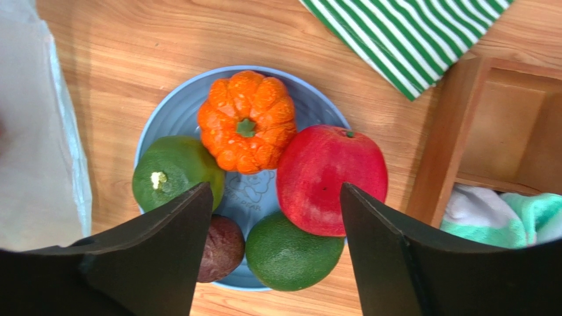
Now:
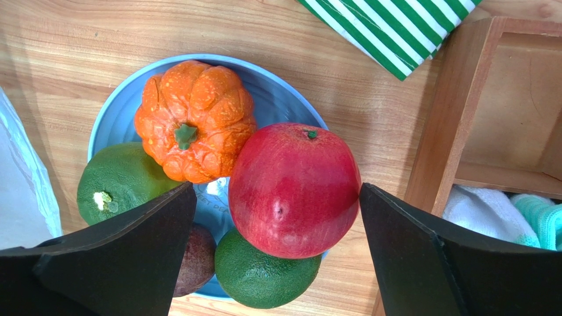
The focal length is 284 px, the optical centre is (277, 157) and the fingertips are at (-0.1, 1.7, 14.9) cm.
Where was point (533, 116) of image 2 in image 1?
[510, 138]
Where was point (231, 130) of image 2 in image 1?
[284, 127]
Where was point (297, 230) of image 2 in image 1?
[336, 207]
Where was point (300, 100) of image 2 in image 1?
[333, 109]
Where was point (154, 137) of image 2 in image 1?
[217, 128]
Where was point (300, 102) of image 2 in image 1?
[332, 111]
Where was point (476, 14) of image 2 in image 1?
[468, 55]
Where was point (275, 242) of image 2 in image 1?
[317, 216]
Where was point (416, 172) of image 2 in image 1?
[419, 179]
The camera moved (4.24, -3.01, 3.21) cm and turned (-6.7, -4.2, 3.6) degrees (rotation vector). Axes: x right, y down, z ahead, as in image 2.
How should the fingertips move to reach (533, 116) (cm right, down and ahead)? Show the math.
Match in image 1: (510, 138)
Lens distortion: small
Corrected for the turn = (510, 138) rotated by (6.7, 4.2, -3.6) degrees = (549, 85)
Disparity in y = 85 - 116 = -31 px
Pixels from centre = 85 - 157 = -72 px
Depth = (focal length * move down - pixels from centre * move ahead) / disparity = (284 * (-3.01) - (-72) * 3.21) / (-31) = (-854.84 - (-231.12)) / (-31) = -623.72 / (-31) = 20.1 cm
Right of the camera ~ 18.4 cm
Down from the camera ~ -2.9 cm
From the fingertips = (right, down, depth) - fingertips = (18.4, -2.9, 20.1) - (-0.1, 1.7, 14.9) = (18.5, -4.6, 5.2) cm
Between the fingers? no
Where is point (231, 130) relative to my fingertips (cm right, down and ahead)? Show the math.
Match in image 1: (284, 127)
Lens distortion: small
Corrected for the turn = (284, 127) rotated by (6.7, 4.2, -3.6) degrees = (302, 92)
Disparity in x = 302 - 231 = 71 px
Pixels from centre = 302 - 277 = 25 px
Depth = (focal length * move right - pixels from centre * move ahead) / disparity = (284 * 4.24 - 25 * 3.21) / 71 = (1204.16 - 80.25) / 71 = 1123.91 / 71 = 15.8 cm
Right of the camera = (x - centre x) * depth / focal length = (231 - 277) * 15.8 / 284 = -2.6 cm
Down from the camera = (y - centre y) * depth / focal length = (130 - 157) * 15.8 / 284 = -1.5 cm
From the fingertips = (right, down, depth) - fingertips = (-2.6, -1.5, 15.8) - (-0.1, 1.7, 14.9) = (-2.5, -3.2, 0.9) cm
Between the fingers? no
